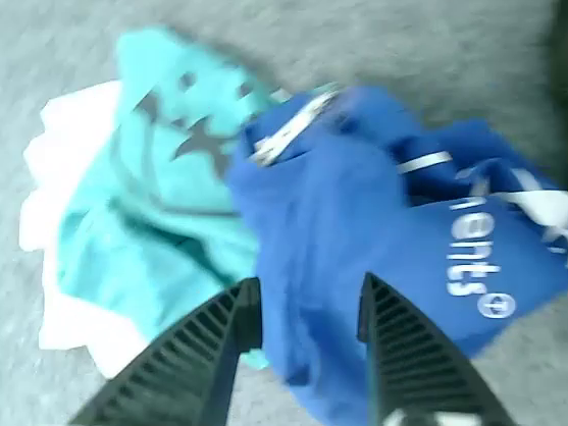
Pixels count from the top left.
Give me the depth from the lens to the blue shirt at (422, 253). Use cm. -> 20.7 centimetres
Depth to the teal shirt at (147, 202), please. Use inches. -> 10.2 inches
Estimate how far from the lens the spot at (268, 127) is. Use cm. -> 24.5 centimetres
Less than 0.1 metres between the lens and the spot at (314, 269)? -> nope
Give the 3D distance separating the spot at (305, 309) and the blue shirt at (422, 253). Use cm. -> 6.4 centimetres
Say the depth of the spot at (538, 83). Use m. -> 0.250 metres
